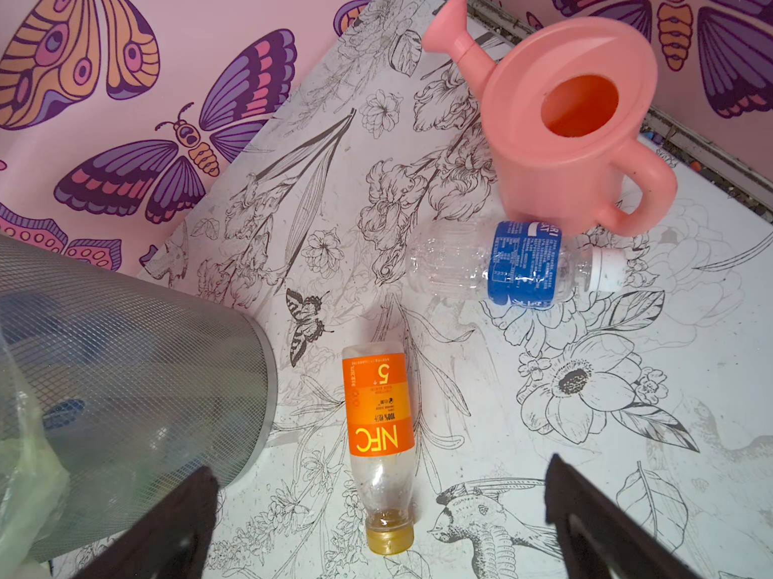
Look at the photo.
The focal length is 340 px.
How far must the end effector travel sideways and vertically to aim directly at the pink watering can at 565,96?
=> 11.4 cm right; 9.7 cm up.
gap between jaw tips and the orange-label bottle at 374,376?
=> ~19.3 cm.
Moving forward 40 cm along where it's aimed, does the hand stay short of the pink watering can at 565,96? (yes/no)
=> No.
